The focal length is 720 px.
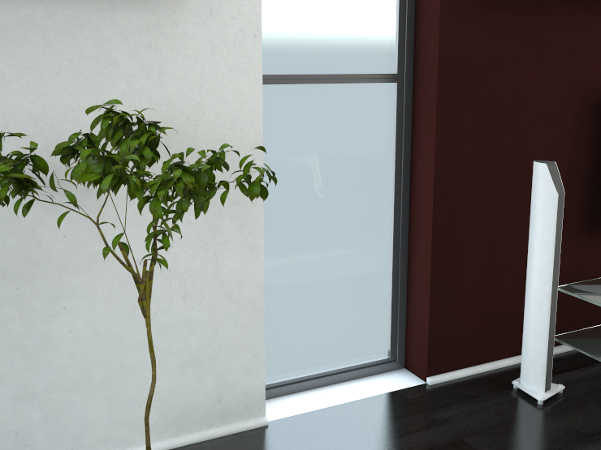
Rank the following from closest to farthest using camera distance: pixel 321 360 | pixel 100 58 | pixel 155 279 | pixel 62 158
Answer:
pixel 62 158, pixel 100 58, pixel 155 279, pixel 321 360

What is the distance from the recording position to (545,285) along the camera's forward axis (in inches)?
136

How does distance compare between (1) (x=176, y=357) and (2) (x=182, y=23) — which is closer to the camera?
(2) (x=182, y=23)

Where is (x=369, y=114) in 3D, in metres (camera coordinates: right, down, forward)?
(0.34, -0.54, 3.51)

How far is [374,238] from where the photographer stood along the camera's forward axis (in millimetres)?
3671

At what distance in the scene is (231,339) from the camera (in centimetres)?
319

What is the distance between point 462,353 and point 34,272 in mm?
2191

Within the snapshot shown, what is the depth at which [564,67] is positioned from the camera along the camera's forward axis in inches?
146

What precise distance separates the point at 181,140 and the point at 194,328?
807 mm

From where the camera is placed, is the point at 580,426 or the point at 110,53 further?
the point at 580,426

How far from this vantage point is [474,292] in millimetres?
3758

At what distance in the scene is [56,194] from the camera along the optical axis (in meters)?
2.73

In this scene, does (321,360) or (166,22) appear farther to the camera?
(321,360)

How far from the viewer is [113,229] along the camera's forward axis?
2.86m

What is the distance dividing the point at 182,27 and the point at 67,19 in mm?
431

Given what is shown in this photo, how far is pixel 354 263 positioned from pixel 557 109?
1.36 meters

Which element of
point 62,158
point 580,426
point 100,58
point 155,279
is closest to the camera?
point 62,158

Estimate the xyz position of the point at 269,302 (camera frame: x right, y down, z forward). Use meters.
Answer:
(-0.15, 0.37, 3.48)

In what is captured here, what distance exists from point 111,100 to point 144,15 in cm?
58

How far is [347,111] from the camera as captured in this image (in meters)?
3.45

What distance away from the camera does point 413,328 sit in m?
3.79

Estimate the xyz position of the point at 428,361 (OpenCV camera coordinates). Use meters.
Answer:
(0.66, 0.70, 3.71)

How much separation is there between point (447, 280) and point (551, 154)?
0.90 metres
